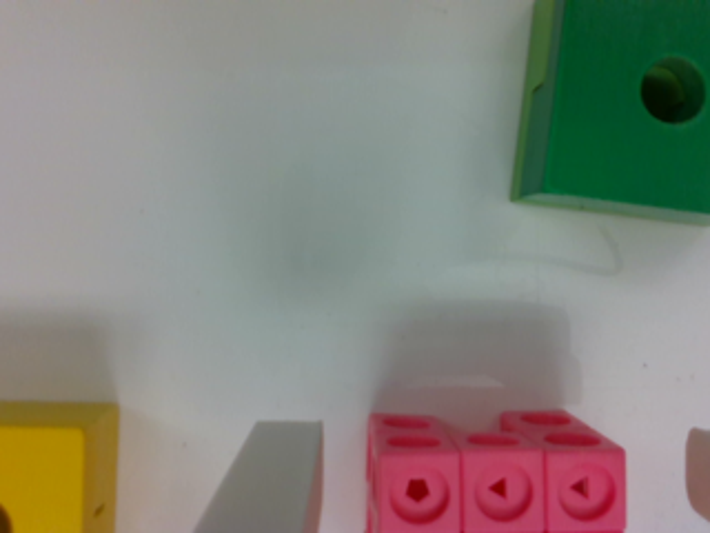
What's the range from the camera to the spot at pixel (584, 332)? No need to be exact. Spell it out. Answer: one hundred ninety-three millimetres
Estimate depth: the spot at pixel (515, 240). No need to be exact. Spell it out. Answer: one hundred ninety-two millimetres
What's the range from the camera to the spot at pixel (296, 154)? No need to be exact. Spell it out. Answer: one hundred eighty-nine millimetres
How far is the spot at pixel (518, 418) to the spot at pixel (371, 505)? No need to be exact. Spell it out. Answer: forty-six millimetres
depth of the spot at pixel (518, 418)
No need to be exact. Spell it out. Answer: one hundred eighty-four millimetres
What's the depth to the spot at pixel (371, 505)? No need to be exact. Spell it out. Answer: one hundred seventy-two millimetres
